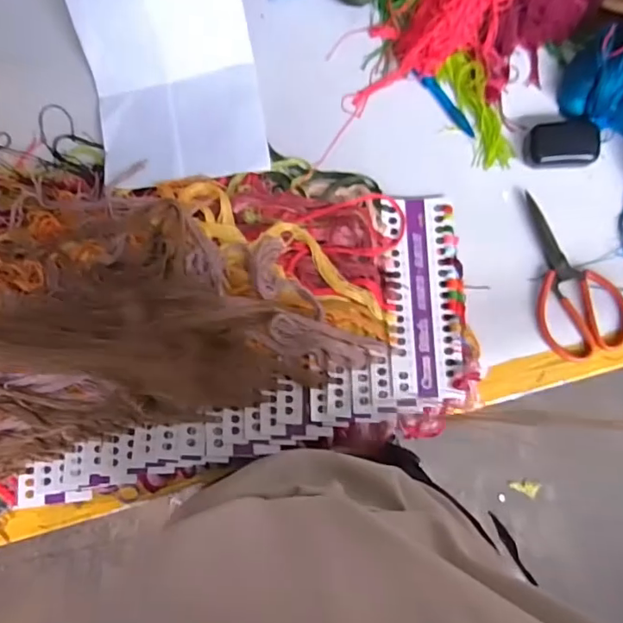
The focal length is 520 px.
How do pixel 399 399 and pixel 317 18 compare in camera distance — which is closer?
pixel 399 399

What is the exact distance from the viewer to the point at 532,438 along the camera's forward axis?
126.9 cm

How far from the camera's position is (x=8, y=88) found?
693 mm

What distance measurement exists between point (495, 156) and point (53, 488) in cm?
66.5

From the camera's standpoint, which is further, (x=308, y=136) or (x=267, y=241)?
(x=308, y=136)

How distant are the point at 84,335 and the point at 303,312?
24.6 cm

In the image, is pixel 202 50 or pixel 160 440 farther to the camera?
pixel 202 50

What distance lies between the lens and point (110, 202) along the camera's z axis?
61.7 cm

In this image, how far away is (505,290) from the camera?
0.662 meters

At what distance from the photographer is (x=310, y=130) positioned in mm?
677

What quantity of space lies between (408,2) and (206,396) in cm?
54.6

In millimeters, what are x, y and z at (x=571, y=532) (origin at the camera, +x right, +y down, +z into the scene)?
(583, 506, 1230)

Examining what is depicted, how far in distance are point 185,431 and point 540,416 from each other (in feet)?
3.137

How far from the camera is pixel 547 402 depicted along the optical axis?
1.250 meters

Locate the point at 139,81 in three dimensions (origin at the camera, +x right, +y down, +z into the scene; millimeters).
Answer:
(-231, -304, 680)

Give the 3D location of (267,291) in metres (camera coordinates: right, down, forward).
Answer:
(-0.053, -0.023, 0.600)

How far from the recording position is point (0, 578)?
126.3cm

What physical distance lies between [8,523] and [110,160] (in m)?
0.498

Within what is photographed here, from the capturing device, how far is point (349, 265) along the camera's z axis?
0.625m

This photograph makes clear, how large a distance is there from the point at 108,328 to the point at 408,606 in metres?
0.388

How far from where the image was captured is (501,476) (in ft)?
4.268
